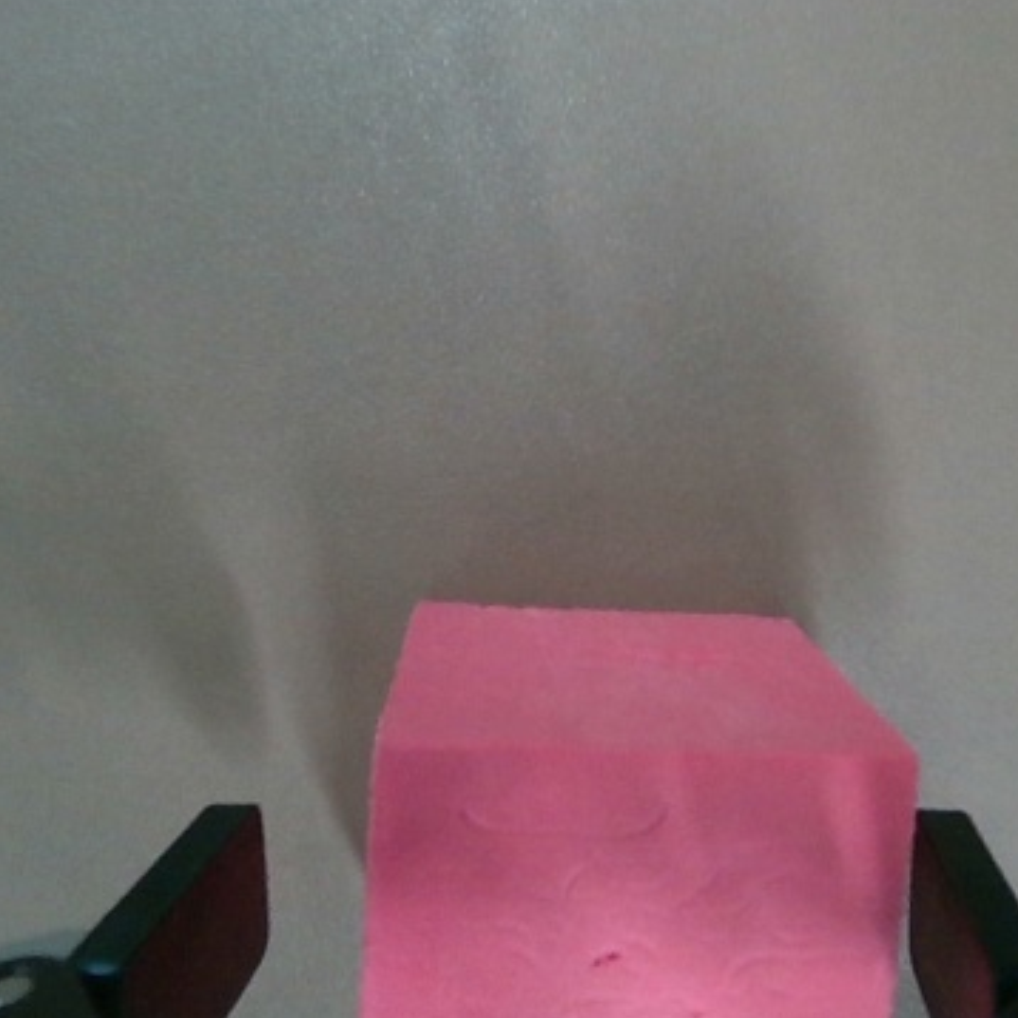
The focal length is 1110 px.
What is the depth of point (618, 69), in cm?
17.0
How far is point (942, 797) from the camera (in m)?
0.19
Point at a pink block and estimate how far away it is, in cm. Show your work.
Position in the image: (644, 814)
Endpoints: (371, 863), (905, 885)
Size in the image = √((905 - 371)² + (885 - 863)²) = 534 px
True size ≈ 6.0 cm
Distance from the camera = focal length · true size / size in the image = 1110 · 6.0 / 534 = 12.5 cm
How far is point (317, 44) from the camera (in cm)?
16.4
